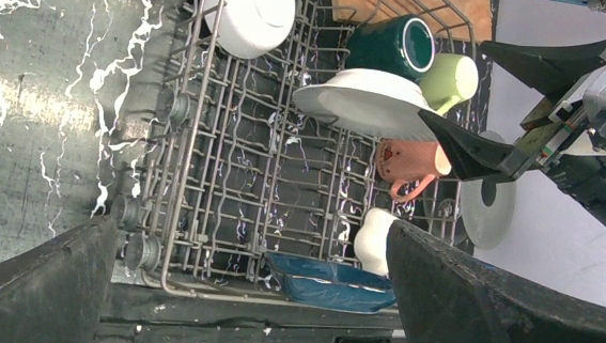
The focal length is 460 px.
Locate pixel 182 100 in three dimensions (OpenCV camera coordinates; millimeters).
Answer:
(-101, -59, 377)

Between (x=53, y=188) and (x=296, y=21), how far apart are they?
1.144 ft

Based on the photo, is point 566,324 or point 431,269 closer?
point 566,324

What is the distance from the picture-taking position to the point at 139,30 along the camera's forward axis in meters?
0.44

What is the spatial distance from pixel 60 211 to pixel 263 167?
23.6 centimetres

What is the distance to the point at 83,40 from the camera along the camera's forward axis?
0.40 metres

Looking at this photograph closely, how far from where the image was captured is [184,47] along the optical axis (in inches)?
17.54

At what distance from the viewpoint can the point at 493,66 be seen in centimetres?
96.9

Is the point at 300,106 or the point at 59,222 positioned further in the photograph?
the point at 300,106

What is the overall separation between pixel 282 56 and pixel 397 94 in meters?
0.16

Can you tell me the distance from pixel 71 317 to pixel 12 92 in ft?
1.08

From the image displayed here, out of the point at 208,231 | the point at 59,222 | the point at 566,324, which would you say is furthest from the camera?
the point at 208,231

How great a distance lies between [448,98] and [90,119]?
0.47 metres

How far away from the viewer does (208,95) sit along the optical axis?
49.6 centimetres

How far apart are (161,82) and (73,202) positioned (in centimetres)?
14.7

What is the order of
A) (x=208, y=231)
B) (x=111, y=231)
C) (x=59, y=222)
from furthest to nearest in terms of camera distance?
(x=208, y=231) → (x=59, y=222) → (x=111, y=231)

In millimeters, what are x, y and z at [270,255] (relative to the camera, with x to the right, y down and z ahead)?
(-36, 92, 506)

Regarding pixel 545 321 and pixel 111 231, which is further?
pixel 111 231

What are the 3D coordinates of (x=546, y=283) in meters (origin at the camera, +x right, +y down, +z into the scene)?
(0.412, 0.191, 0.824)

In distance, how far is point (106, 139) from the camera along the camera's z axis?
1.372ft

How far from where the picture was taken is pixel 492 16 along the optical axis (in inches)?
37.69

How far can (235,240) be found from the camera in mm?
522

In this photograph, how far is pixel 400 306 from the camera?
13.9 centimetres
